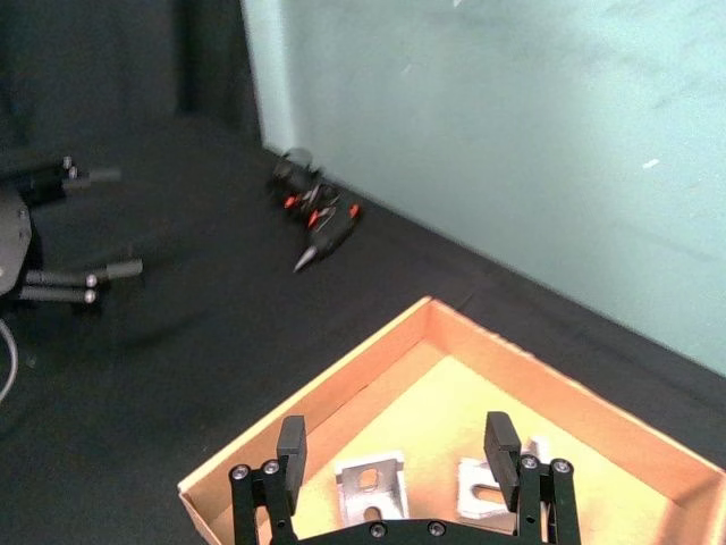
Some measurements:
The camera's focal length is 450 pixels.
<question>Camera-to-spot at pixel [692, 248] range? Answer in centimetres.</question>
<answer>55.4 cm</answer>
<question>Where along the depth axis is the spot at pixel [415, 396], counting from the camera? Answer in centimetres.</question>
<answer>30.7 cm</answer>
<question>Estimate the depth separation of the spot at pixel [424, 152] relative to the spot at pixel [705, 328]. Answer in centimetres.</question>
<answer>20.3 cm</answer>
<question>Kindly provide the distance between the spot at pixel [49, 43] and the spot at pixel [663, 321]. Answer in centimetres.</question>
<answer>96.2 cm</answer>
